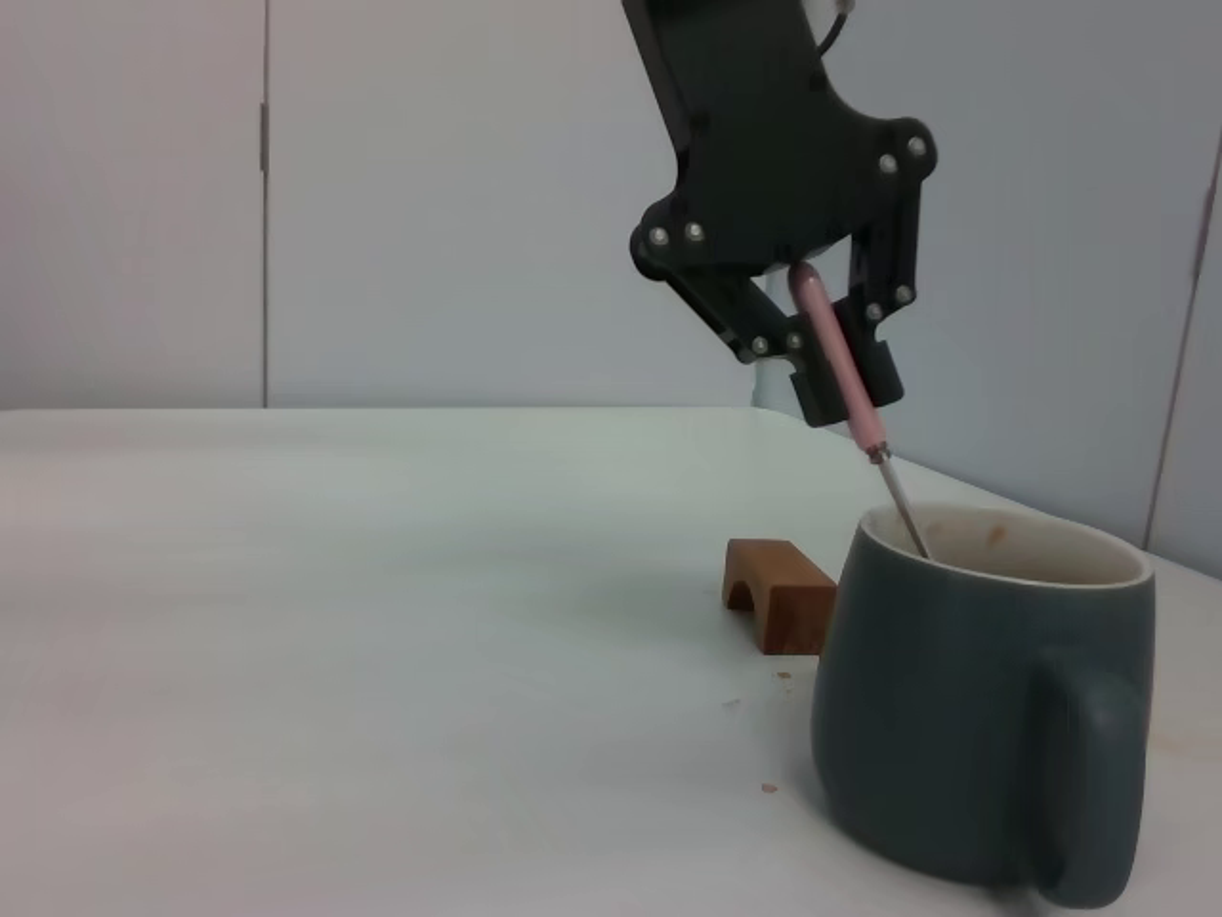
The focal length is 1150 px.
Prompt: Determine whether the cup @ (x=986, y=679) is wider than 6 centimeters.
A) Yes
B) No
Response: A)

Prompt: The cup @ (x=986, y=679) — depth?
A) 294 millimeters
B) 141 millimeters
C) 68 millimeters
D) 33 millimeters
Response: A)

